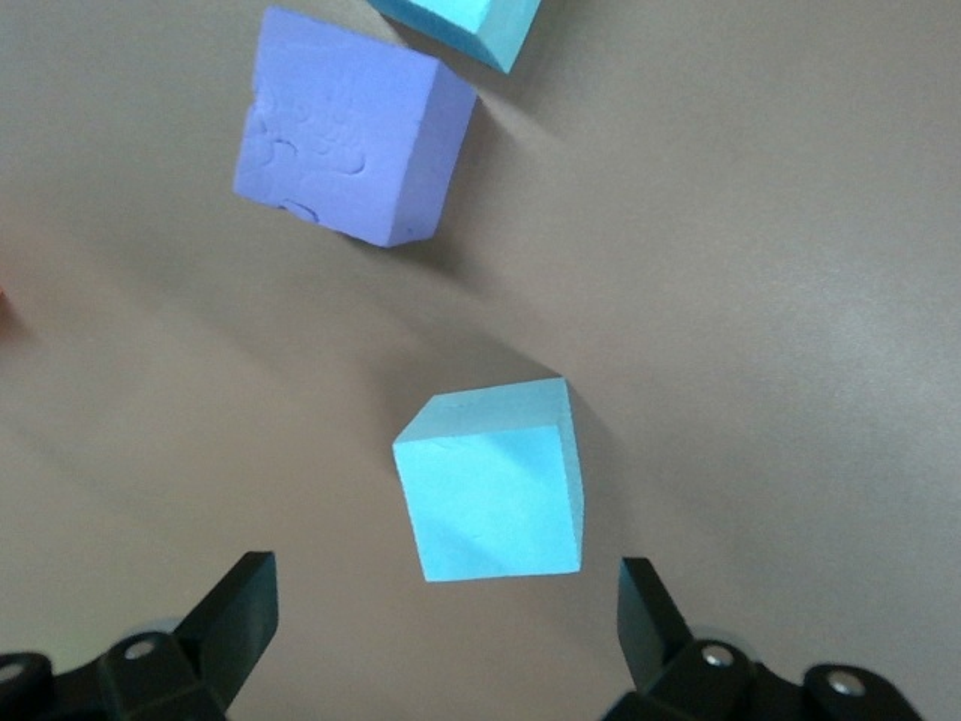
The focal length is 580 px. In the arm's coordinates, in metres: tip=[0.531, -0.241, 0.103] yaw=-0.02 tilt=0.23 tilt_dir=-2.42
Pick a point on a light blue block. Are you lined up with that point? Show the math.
Light blue block: at (488, 466)
Going straight down, the gripper lands at: (479, 505)
Error right in the picture ≈ 0.004 m
Error up in the picture ≈ 0.015 m
Picture right, in the arm's axes = (cos(yaw), sin(yaw)) = (cos(-0.02), sin(-0.02)) = (1.000, -0.020)
Picture up, in the arm's axes = (-sin(yaw), cos(yaw)) = (0.020, 1.000)
Move = error right · picture right + error up · picture up = 0.004 · (1.000, -0.020) + 0.015 · (0.020, 1.000) = (0.004, 0.015) m
Target = tip + move = (0.531, -0.241) + (0.004, 0.015) = (0.535, -0.226) m
Distance to move = √(0.004² + 0.015²) = 0.016 m
Lined up (within 0.02 m)? 0.016 < 0.02, so yes
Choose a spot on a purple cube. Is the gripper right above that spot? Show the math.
Purple cube: at (358, 119)
Going straight down, the gripper lands at: (479, 505)
Error right in the picture ≈ -0.036 m
Error up in the picture ≈ 0.132 m
Picture right, in the arm's axes = (cos(yaw), sin(yaw)) = (cos(-0.02), sin(-0.02)) = (1.000, -0.020)
Picture up, in the arm's axes = (-sin(yaw), cos(yaw)) = (0.020, 1.000)
Move = error right · picture right + error up · picture up = -0.036 · (1.000, -0.020) + 0.132 · (0.020, 1.000) = (-0.033, 0.133) m
Target = tip + move = (0.531, -0.241) + (-0.033, 0.133) = (0.498, -0.108) m
Distance to move = √((-0.033)² + 0.133²) = 0.137 m
Lined up (within 0.02 m)? 0.137 ≥ 0.02, so no
